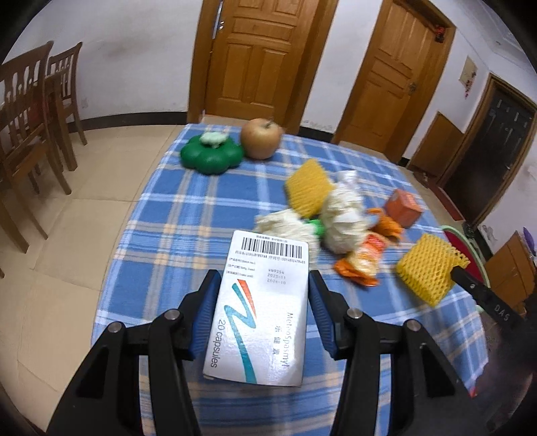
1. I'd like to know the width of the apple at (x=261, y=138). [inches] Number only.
2.5
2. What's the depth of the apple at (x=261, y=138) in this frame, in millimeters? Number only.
293
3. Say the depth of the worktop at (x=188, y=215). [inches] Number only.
8.7
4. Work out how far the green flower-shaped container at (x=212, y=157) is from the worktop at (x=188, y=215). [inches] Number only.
3.7
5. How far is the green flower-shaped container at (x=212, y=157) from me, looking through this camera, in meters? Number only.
0.267
